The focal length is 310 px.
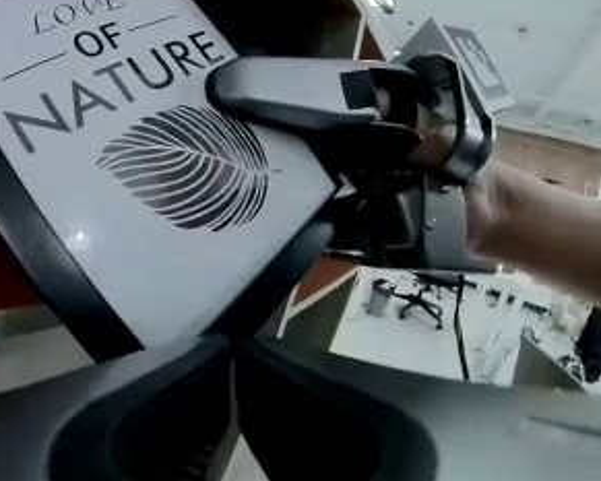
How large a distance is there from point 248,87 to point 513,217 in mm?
180

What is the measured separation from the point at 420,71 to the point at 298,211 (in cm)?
10.5

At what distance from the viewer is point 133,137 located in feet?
0.341

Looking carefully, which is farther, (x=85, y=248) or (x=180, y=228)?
(x=180, y=228)

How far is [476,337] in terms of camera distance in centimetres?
399.7

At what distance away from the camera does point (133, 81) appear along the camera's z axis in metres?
0.105

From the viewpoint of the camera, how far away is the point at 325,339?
1.878 ft

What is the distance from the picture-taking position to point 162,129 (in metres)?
0.111

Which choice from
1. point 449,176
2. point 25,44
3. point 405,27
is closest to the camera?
point 25,44

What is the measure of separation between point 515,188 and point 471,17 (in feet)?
11.459

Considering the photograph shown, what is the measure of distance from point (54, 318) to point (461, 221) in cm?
19.8

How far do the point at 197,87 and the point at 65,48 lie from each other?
0.061 meters

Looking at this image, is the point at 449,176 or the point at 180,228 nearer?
the point at 180,228

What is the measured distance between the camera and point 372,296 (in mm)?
3871

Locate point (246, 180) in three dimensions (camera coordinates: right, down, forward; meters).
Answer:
(-0.023, -0.026, 0.132)

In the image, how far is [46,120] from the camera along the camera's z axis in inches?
3.29

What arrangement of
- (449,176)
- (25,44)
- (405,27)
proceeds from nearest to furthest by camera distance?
(25,44) < (449,176) < (405,27)

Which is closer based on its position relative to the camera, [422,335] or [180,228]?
[180,228]

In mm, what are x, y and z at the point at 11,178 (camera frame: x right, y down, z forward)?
(-98, -18, 76)

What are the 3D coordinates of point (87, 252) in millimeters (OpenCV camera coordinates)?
(-73, 7, 94)

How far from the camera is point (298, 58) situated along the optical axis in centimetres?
13.4

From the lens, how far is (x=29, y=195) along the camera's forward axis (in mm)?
81

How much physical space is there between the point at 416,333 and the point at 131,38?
13.038ft
